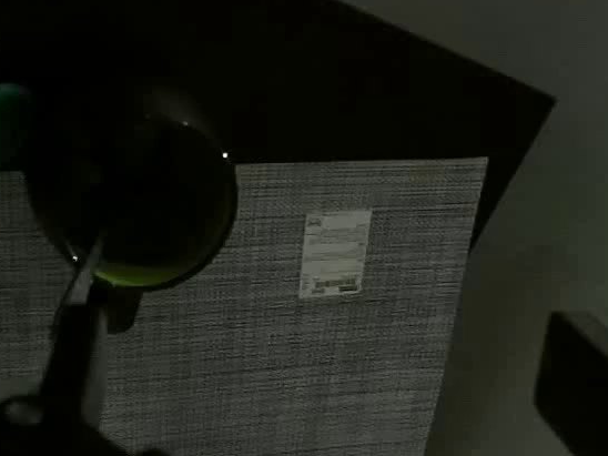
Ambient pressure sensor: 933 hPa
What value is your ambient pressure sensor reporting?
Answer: The ambient pressure sensor is reporting 933 hPa.
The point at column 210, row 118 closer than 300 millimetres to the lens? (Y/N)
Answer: N.
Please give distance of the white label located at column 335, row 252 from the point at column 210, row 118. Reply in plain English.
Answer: Close to 157 millimetres.
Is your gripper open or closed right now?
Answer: It looks open.
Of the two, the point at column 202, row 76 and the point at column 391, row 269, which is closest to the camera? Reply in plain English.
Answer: The point at column 202, row 76 is the nearer one.
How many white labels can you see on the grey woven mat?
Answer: There is one white label on the mat.
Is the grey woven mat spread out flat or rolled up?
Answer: The mat is spread out flat.
